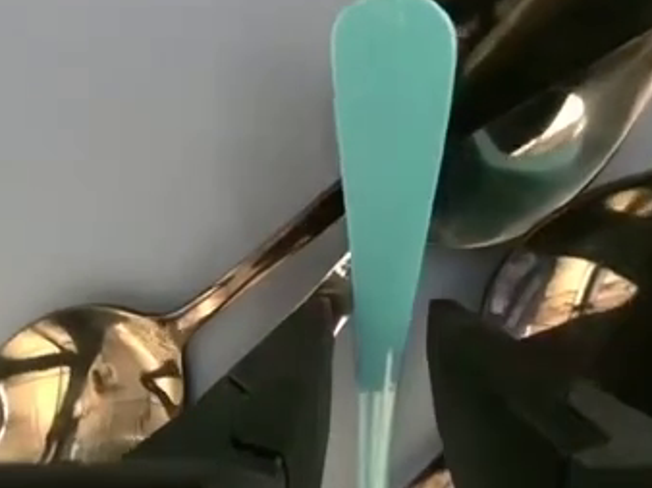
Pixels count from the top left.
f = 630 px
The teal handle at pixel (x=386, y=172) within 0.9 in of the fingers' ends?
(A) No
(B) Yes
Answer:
(A)
